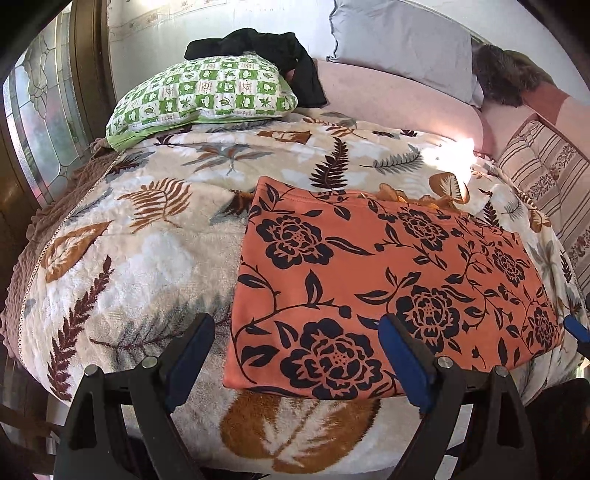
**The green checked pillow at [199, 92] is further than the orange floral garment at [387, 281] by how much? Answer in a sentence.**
Taking the orange floral garment at [387, 281] as the reference, the green checked pillow at [199, 92] is farther away by 7.5 inches.

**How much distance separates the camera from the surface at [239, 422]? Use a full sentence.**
The camera's distance to the surface at [239, 422] comes out to 5.8 inches.

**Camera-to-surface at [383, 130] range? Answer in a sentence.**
From the lens, the surface at [383, 130] is about 22.4 inches away.

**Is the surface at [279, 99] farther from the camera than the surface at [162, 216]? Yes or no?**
yes

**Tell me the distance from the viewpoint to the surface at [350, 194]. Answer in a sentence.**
Looking through the camera, the surface at [350, 194] is about 12.6 inches away.

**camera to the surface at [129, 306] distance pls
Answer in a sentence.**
The z-distance from the camera to the surface at [129, 306] is 7.5 inches.

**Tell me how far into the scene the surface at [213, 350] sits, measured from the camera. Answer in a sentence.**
From where the picture was taken, the surface at [213, 350] is about 7.0 inches away.

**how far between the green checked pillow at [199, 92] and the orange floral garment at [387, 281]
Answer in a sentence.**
Going straight from the green checked pillow at [199, 92] to the orange floral garment at [387, 281] covers 21.4 inches.

